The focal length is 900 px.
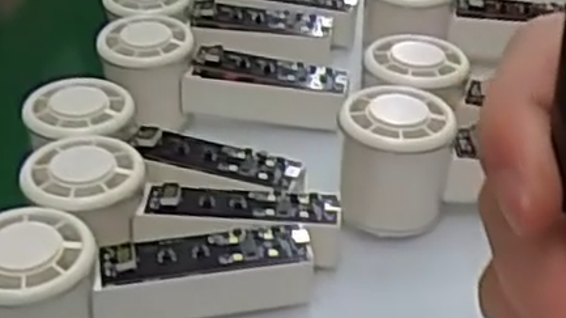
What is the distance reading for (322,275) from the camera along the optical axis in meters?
0.43

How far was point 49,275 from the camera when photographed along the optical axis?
14.52 inches

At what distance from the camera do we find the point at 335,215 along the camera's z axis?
0.43 meters

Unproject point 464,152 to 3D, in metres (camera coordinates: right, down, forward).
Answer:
(0.089, -0.003, 0.445)

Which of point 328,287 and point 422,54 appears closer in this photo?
point 328,287

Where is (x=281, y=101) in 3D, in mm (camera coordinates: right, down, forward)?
(-1, -34, 539)

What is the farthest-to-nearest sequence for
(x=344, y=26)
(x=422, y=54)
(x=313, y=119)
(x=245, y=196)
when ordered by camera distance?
1. (x=344, y=26)
2. (x=313, y=119)
3. (x=422, y=54)
4. (x=245, y=196)

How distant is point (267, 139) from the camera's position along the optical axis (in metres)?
0.56

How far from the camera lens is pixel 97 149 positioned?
0.44 m

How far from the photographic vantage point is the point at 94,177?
0.42 m

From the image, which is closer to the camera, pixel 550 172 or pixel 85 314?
pixel 550 172

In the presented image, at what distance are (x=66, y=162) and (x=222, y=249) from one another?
0.288ft

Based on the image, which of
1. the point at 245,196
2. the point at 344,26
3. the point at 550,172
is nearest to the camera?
the point at 550,172

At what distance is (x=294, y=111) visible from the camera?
0.54 metres

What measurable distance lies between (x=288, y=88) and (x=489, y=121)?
0.38m

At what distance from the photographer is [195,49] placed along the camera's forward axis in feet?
1.78

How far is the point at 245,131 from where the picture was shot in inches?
22.02

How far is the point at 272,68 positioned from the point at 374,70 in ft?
0.27

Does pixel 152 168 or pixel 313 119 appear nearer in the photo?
pixel 152 168

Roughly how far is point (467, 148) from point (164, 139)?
0.511 ft

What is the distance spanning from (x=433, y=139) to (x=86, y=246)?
166 mm

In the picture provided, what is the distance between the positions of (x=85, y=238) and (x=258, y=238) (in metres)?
0.08

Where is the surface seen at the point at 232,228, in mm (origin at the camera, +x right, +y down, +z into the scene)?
(-23, 32, 414)
